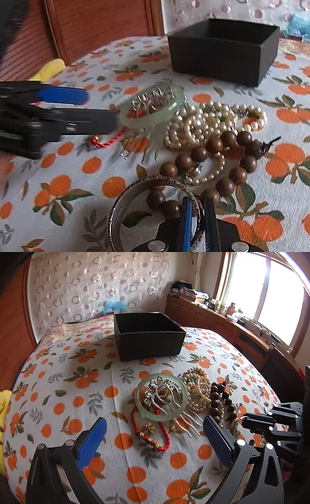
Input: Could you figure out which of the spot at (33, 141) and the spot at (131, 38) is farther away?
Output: The farther one is the spot at (131, 38).
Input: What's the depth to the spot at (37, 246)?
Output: Estimated at 13.5 centimetres.
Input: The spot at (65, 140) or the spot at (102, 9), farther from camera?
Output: The spot at (102, 9), by depth.
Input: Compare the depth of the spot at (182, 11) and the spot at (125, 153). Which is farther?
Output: The more distant is the spot at (182, 11).
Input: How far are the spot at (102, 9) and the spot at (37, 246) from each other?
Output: They're about 116.7 centimetres apart.
